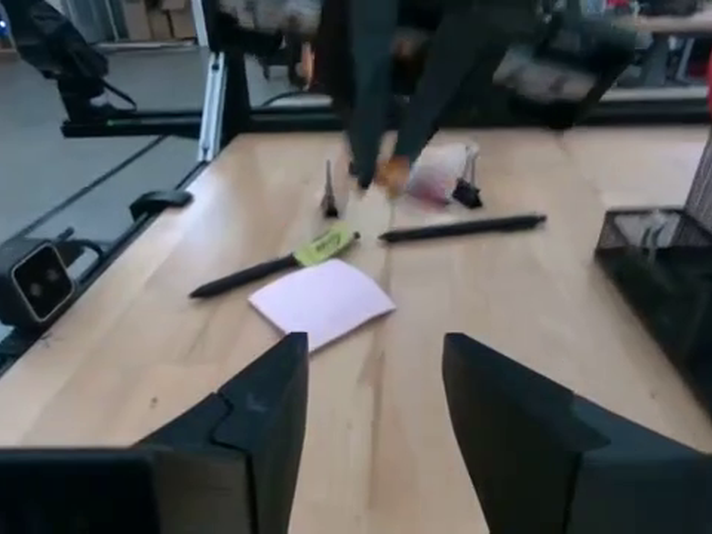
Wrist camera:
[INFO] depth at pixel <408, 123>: 0.189 m.
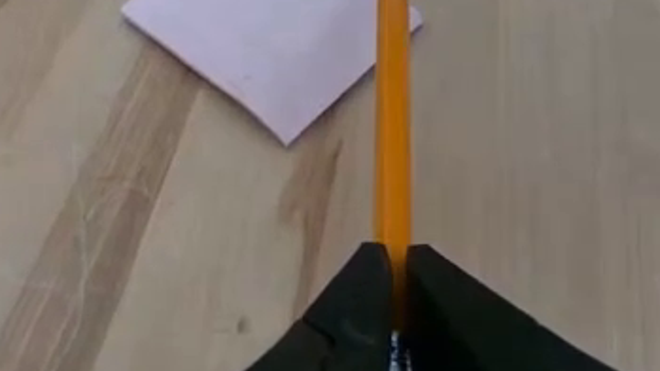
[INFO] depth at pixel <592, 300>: 0.171 m.
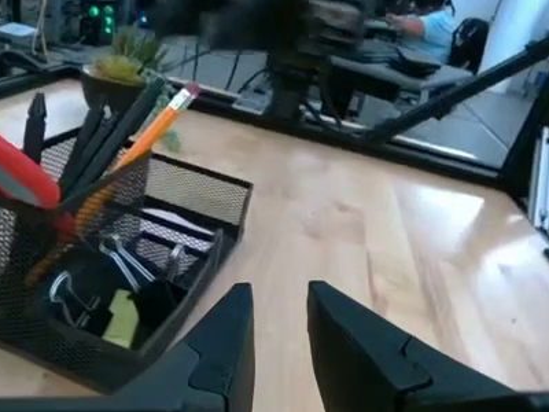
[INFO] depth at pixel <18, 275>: 0.220 m.
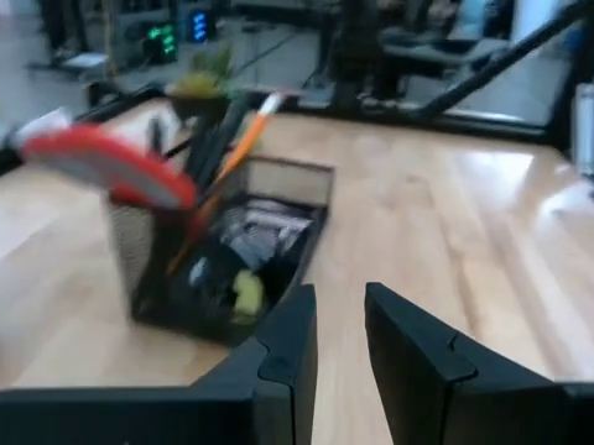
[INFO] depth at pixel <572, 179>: 0.547 m.
